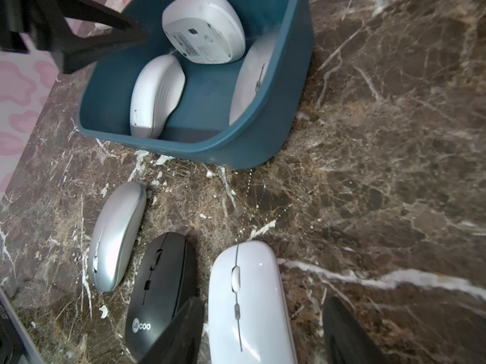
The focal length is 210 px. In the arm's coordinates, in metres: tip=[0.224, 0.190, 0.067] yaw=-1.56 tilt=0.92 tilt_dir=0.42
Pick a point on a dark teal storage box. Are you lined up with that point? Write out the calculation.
Dark teal storage box: at (218, 148)
Going straight down, the gripper lands at: (300, 298)
Gap right in the image: about -0.025 m
Gap up in the image: about 0.080 m
Image right, in the arm's axes = (cos(yaw), sin(yaw)) = (cos(-1.56), sin(-1.56)) = (0.011, -1.000)
Image up, in the arm's axes = (-sin(yaw), cos(yaw)) = (1.000, 0.011)
Move = gap right * image right + gap up * image up = -0.025 * (0.011, -1.000) + 0.080 * (1.000, 0.011) = (0.080, 0.026) m
Target = tip + move = (0.224, 0.190) + (0.080, 0.026) = (0.304, 0.216) m
Length of the move = sqrt(0.080^2 + 0.026^2) = 0.084 m
Lined up (within 0.02 m)? 0.084 >= 0.02, so no
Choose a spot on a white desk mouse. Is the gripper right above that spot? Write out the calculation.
White desk mouse: at (252, 349)
Going straight down, the gripper lands at: (300, 298)
Gap right in the image: about -0.023 m
Gap up in the image: about -0.026 m
Image right, in the arm's axes = (cos(yaw), sin(yaw)) = (cos(-1.56), sin(-1.56)) = (0.011, -1.000)
Image up, in the arm's axes = (-sin(yaw), cos(yaw)) = (1.000, 0.011)
Move = gap right * image right + gap up * image up = -0.023 * (0.011, -1.000) + (-0.026) * (1.000, 0.011) = (-0.026, 0.023) m
Target = tip + move = (0.224, 0.190) + (-0.026, 0.023) = (0.198, 0.213) m
Length of the move = sqrt((-0.026)^2 + 0.023^2) = 0.035 m
Lined up (within 0.02 m)? 0.035 >= 0.02, so no
